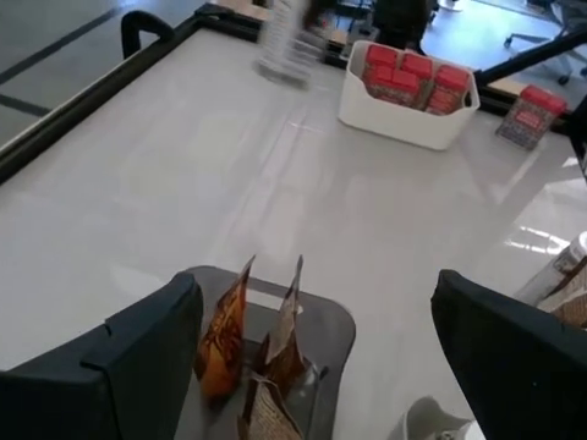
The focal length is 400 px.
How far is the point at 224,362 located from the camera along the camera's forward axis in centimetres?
27.4

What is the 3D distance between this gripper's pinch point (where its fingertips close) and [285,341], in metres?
0.181

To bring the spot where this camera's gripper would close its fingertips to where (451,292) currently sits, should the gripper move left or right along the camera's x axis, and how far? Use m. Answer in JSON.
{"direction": "right", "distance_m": 0.031}

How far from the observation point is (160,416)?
0.252ft

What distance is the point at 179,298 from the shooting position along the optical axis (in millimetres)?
86

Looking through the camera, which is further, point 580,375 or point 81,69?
point 81,69

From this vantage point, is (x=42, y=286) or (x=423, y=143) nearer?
(x=42, y=286)

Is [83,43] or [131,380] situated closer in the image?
[131,380]

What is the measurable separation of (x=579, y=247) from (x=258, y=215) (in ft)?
1.043

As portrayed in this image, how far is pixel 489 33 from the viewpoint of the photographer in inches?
108.25

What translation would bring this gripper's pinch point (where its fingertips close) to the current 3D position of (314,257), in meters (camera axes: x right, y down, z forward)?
(0.017, 0.021, 0.328)

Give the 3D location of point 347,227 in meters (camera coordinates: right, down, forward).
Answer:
(0.064, 0.010, 0.476)

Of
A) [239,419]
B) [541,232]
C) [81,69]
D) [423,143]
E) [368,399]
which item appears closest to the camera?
[239,419]

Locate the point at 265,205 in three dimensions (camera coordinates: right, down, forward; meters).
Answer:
(-0.034, -0.017, 0.478)

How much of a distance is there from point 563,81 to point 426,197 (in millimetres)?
2607

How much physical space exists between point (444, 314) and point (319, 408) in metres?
0.263

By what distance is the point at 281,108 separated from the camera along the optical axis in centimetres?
62.8

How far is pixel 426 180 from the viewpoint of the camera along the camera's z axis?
0.567 metres

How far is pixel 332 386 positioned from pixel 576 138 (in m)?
0.681

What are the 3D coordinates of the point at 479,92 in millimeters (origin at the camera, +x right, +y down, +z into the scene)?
(340, -233, 733)

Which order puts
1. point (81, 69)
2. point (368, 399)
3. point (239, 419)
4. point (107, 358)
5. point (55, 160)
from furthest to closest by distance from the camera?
point (81, 69) → point (55, 160) → point (368, 399) → point (239, 419) → point (107, 358)

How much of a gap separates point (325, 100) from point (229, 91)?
0.526 ft

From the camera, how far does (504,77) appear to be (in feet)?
2.441

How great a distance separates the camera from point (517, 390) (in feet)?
0.242

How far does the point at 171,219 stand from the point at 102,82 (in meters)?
0.278

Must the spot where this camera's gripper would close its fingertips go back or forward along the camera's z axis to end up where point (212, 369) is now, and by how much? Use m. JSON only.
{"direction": "forward", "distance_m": 0.152}

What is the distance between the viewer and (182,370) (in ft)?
0.289
